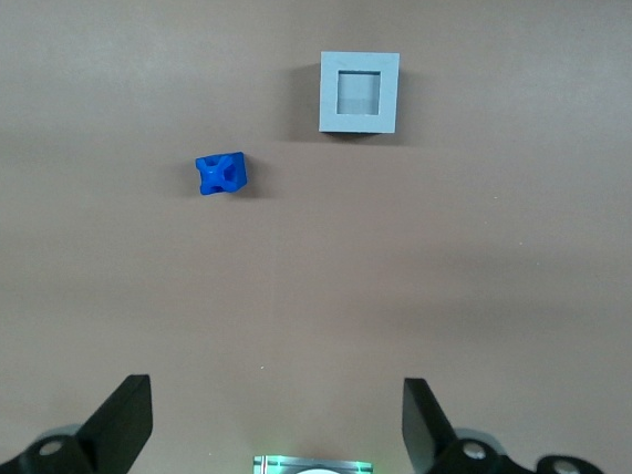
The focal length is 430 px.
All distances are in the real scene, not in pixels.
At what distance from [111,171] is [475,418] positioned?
674mm

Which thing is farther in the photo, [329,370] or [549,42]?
[329,370]

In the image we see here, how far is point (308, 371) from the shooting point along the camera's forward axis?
67.0cm

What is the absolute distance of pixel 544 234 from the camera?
0.62 meters

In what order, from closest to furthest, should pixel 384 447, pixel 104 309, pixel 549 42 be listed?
pixel 549 42
pixel 104 309
pixel 384 447

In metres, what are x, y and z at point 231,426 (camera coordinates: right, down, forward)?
(-0.137, 0.309, 0.695)

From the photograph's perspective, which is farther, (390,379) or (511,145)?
(390,379)

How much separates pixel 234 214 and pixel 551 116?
46.0 cm

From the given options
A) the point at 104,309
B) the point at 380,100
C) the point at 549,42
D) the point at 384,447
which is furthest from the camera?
the point at 384,447

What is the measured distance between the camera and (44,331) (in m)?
0.66

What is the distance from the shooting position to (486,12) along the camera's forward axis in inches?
21.56

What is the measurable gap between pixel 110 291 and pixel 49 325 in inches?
4.56

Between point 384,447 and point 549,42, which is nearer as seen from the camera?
point 549,42

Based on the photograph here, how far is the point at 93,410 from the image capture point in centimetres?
68.8

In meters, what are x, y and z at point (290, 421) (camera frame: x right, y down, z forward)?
(-0.041, 0.298, 0.691)

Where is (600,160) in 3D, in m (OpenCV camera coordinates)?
(0.397, -0.107, 0.591)

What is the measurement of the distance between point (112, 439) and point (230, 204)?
0.51 m

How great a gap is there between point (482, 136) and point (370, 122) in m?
0.18

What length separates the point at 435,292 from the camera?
63.8 cm

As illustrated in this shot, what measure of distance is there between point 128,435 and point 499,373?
663 mm

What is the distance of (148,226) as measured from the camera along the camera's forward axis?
24.26 inches

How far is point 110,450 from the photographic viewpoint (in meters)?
0.11

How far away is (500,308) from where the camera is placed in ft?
2.11
